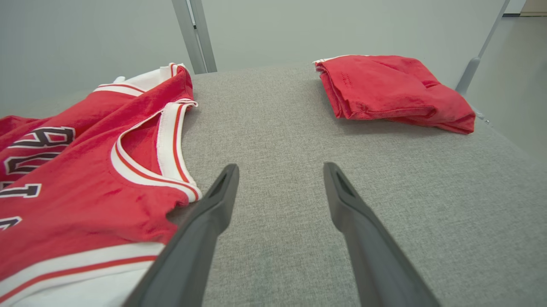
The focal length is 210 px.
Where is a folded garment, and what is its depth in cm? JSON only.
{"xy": [393, 87], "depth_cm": 22.1}
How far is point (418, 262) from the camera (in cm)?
14.3
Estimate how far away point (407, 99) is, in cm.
20.6
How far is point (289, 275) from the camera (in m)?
0.140
